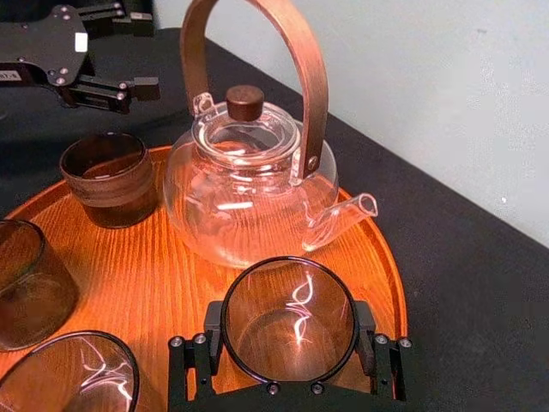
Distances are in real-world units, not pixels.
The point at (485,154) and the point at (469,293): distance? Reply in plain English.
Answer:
In the real scene, the point at (485,154) and the point at (469,293) are separated by 13.8 cm, point to point.
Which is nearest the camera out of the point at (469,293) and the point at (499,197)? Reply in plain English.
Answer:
Of the point at (469,293) and the point at (499,197), nearest the camera position is the point at (469,293).
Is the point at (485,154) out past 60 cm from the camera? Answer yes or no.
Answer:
No.
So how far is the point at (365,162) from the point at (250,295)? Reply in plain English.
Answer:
Measured in 3D, the distance from the point at (365,162) to the point at (250,295) is 25.5 cm.
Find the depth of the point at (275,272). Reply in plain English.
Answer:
From the viewpoint of this photo, the point at (275,272) is 19.2 cm away.
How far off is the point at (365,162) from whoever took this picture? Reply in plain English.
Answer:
Looking through the camera, the point at (365,162) is about 39.1 cm away.
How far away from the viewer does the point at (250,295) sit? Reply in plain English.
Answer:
Measured from the camera, the point at (250,295) is 19.1 cm away.
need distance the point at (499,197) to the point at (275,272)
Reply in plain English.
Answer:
The point at (499,197) and the point at (275,272) are 25.9 cm apart.
